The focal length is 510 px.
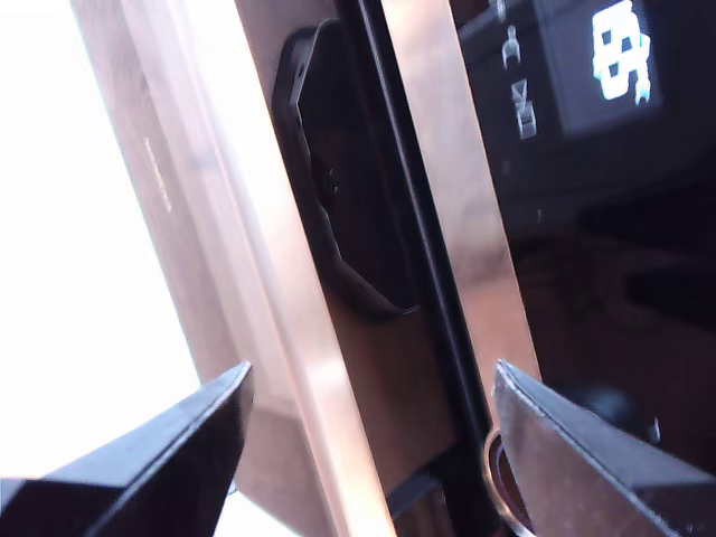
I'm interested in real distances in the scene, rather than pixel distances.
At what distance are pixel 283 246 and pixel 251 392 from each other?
0.074 metres

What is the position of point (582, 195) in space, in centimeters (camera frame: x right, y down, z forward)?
(6.2, -2.1, 14.5)

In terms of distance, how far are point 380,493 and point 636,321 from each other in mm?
125

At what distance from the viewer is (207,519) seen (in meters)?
0.104

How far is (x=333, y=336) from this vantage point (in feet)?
0.663

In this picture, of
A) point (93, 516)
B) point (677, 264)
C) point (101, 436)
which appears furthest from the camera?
point (101, 436)

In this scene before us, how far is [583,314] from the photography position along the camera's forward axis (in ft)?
0.504

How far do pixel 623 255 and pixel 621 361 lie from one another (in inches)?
1.27

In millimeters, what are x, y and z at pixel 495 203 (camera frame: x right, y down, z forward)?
(43, -21, 166)

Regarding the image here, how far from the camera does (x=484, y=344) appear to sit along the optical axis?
183 mm

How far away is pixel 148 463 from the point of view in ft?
0.270

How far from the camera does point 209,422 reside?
4.03 inches

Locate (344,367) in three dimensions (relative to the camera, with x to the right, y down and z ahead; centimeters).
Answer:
(-0.8, 4.0, 20.3)

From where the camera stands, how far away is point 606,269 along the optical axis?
0.145m

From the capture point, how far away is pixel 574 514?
0.092 metres

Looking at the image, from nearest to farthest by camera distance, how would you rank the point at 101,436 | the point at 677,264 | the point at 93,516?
the point at 93,516 < the point at 677,264 < the point at 101,436

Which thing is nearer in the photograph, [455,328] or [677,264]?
[677,264]

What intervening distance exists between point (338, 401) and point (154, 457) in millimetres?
122

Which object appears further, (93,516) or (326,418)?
(326,418)

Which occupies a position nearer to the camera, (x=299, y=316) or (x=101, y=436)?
(x=299, y=316)

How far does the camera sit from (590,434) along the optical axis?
0.092m

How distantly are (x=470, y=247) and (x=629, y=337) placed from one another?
0.056 m

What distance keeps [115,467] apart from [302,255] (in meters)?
0.121
